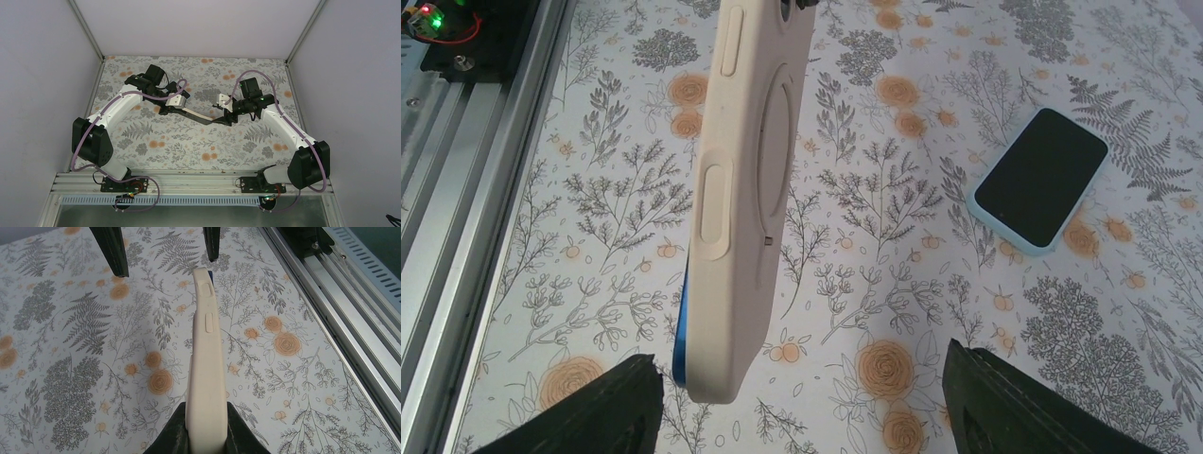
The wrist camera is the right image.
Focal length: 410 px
Width of the pale blue case near (1042, 180) please.
[A] 8 cm
[B] 5 cm
Answer:
A
